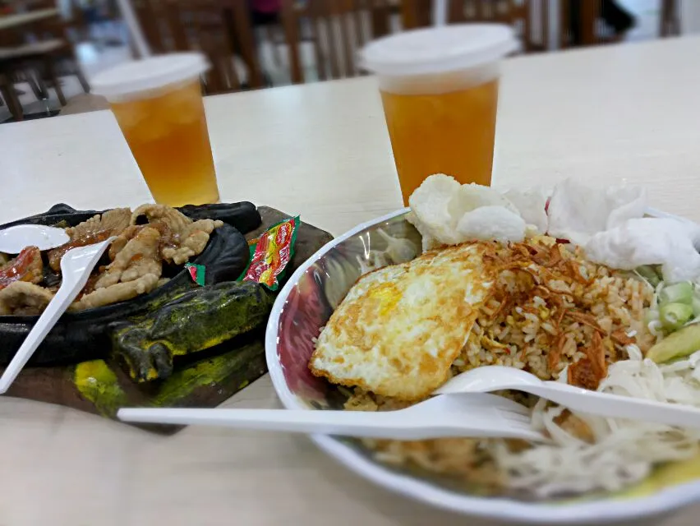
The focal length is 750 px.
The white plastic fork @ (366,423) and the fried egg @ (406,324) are 7 centimeters apart.
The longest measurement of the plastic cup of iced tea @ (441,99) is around 11 centimeters.
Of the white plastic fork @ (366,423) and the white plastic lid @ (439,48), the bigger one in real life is the white plastic fork.
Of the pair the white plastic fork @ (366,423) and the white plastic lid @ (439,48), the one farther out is the white plastic lid.
